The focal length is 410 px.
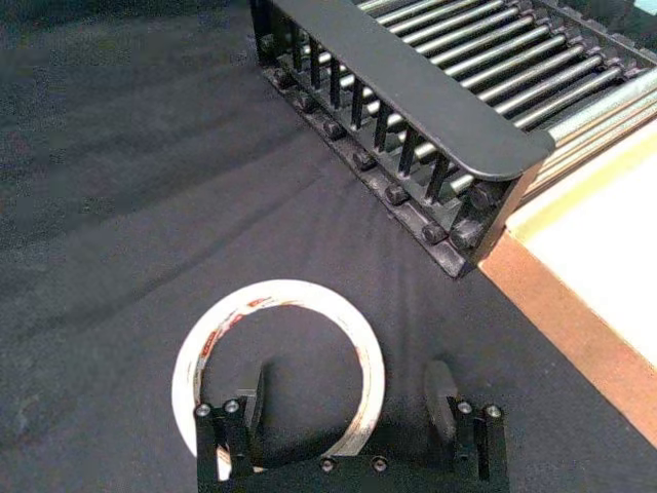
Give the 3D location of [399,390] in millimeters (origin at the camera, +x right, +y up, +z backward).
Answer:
(31, -62, -181)

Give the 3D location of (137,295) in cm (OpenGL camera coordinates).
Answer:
(-10.0, -2.2, -20.7)

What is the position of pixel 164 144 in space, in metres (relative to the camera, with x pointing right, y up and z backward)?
(-0.109, 0.071, -0.264)

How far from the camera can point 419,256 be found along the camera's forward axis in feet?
0.71

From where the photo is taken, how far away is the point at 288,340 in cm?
19.2

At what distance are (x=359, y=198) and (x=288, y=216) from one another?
43 millimetres

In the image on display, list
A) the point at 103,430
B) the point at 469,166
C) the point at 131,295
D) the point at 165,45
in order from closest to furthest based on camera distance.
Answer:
the point at 469,166 → the point at 103,430 → the point at 131,295 → the point at 165,45

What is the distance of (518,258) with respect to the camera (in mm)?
188

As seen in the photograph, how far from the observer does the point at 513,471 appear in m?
0.16

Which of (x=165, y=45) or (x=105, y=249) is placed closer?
(x=105, y=249)

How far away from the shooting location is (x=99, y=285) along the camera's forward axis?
210 mm

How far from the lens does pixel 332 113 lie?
247mm

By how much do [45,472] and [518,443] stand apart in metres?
0.20

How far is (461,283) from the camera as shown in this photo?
20.9cm

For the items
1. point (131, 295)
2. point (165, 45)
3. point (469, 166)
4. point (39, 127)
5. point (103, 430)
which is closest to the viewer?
point (469, 166)

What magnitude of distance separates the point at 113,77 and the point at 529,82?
0.31 meters

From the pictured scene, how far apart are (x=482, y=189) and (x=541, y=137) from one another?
2.8cm

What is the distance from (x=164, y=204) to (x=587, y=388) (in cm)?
23.9

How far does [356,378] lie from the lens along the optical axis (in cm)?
18.2

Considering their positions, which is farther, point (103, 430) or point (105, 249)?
point (105, 249)

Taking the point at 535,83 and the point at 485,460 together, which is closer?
the point at 485,460

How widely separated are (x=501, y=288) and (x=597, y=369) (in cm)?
5.4

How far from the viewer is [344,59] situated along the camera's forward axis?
0.17 m
